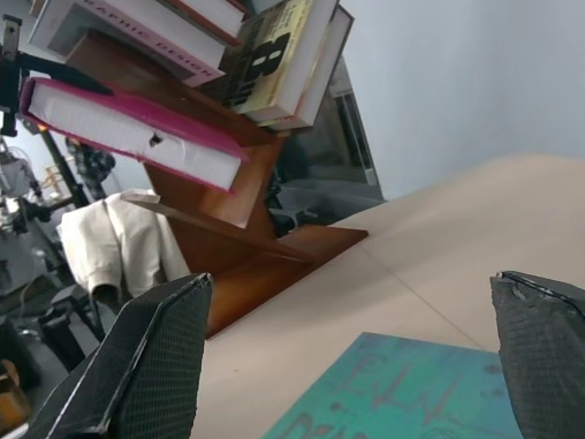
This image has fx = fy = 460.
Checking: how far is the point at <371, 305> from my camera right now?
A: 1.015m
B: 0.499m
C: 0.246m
B
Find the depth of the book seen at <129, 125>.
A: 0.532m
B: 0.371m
B
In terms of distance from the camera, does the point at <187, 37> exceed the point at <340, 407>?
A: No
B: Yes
B
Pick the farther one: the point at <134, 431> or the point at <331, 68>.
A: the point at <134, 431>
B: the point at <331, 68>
B
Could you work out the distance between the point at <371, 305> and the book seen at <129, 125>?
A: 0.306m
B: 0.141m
A
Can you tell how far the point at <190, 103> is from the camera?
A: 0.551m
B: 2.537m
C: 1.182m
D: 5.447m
A
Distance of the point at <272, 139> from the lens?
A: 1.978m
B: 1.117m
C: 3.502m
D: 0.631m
D
